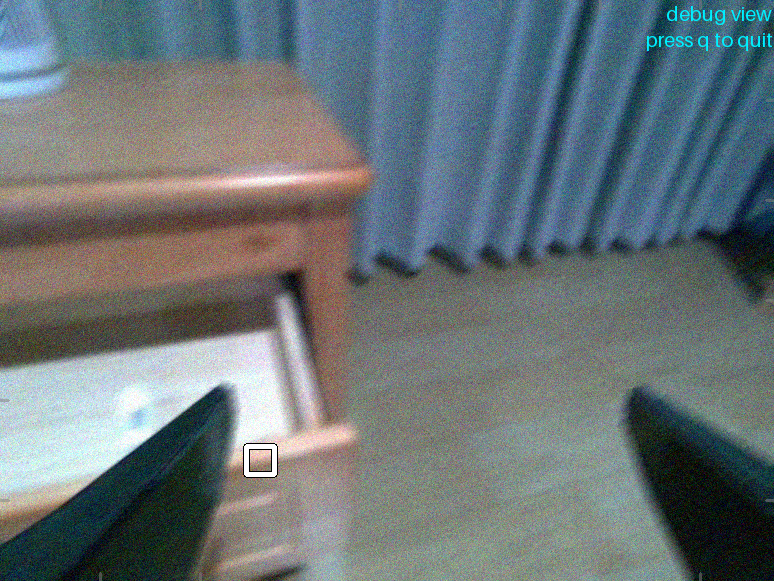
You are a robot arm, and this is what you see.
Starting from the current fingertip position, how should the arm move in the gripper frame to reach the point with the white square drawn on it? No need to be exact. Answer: left: 8 cm; down: 15 cm; forward: 11 cm
